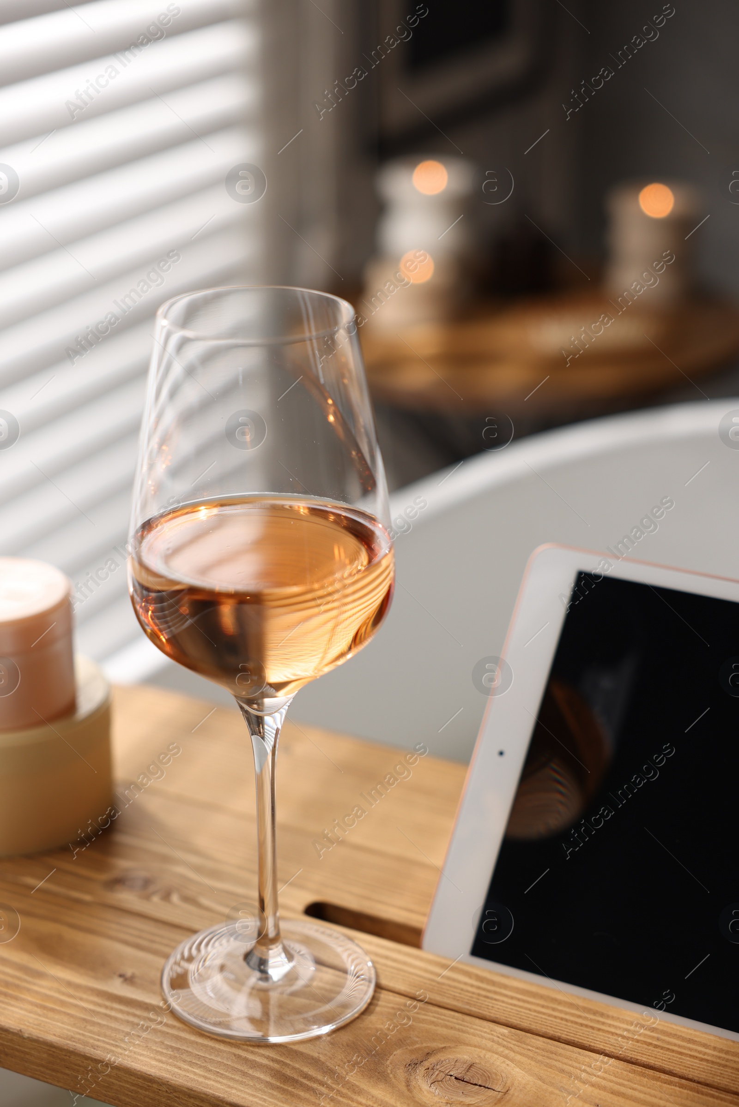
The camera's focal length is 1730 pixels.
How much distance separates the camera from the glass stem? Say it as you would aloud. Answer: five hundred sixty millimetres
depth of the glass foot base
Say it as you would aloud. Answer: five hundred fifty-seven millimetres
I need the depth offset of the surface at x=355, y=758 relative to the wine glass rim at x=254, y=289, please. Say it as you would aloud. Answer: one hundred fifty millimetres
Quick one: depth of the wine glass? Say it as you would aloud. Answer: five hundred seventeen millimetres
How far into the scene is the surface at x=148, y=525, counting from the camera? Say it as you would aloud. Answer: five hundred thirty-six millimetres
Measure the wine glass at x=262, y=592 to the glass stem at x=266, y=842, straight line. Say it as you would aloud. Answer: ninety-three millimetres
Range to the surface at x=661, y=787? Say it as you would aloud. Answer: five hundred seventy millimetres
